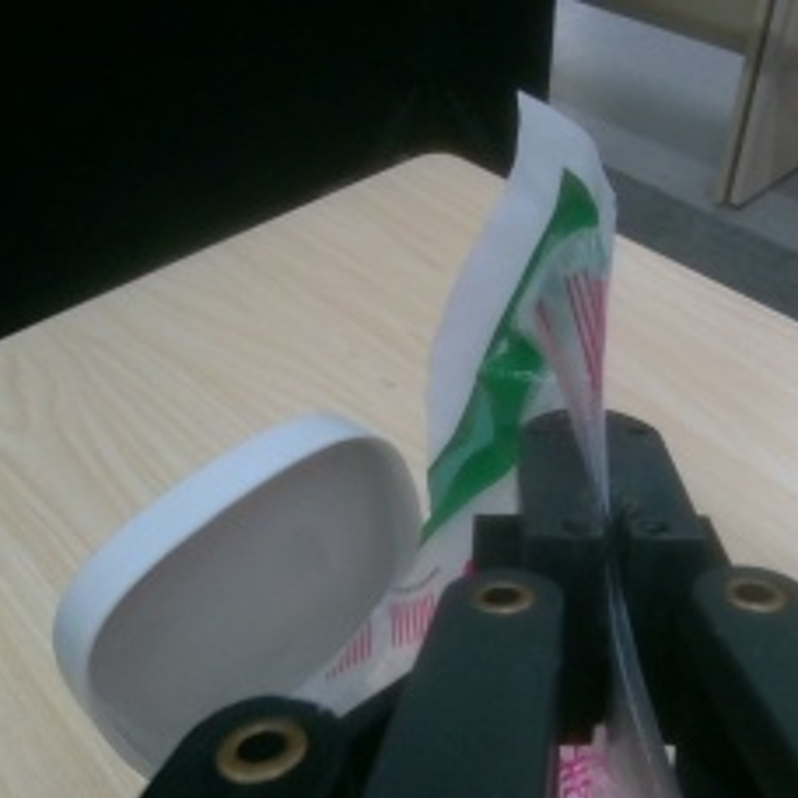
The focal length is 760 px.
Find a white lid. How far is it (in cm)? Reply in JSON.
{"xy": [215, 603], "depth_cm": 14.3}
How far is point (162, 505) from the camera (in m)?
0.13
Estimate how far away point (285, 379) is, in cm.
41.2
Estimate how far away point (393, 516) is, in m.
0.17
